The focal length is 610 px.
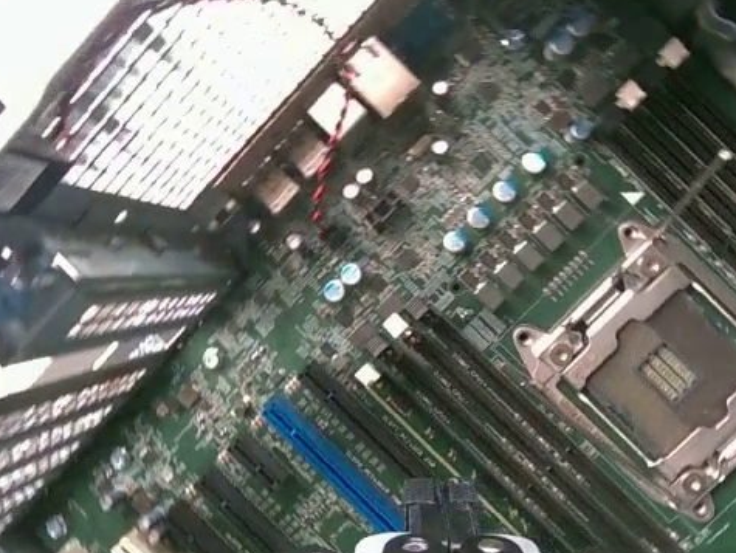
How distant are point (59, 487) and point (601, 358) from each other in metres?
0.229

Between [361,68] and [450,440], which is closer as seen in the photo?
[361,68]

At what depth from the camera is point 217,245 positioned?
9.47 inches

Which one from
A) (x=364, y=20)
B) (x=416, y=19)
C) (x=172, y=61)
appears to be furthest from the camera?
(x=416, y=19)

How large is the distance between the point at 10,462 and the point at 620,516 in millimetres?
215

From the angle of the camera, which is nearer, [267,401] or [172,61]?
[172,61]

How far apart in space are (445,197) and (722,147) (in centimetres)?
10.4

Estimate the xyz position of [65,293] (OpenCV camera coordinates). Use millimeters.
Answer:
(-68, 4, 141)

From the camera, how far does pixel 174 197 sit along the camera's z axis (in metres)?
0.198

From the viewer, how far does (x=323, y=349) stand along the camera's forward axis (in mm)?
243

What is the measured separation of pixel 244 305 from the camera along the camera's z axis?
0.248m

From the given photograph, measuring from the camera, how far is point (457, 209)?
23.5 centimetres

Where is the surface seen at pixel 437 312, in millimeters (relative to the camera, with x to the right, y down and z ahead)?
(27, 14, 236)

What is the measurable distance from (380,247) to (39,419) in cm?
12.9

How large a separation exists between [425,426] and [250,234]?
0.103 metres

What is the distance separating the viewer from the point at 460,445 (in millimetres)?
234

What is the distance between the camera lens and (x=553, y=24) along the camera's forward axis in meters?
0.229

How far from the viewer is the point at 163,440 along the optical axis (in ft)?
0.833

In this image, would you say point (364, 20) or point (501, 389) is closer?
point (364, 20)

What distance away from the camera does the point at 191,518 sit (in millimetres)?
247

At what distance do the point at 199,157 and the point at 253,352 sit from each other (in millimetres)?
88

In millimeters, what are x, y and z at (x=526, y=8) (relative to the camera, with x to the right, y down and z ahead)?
(60, -102, 231)

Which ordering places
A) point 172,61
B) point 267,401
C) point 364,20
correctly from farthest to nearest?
point 267,401, point 364,20, point 172,61
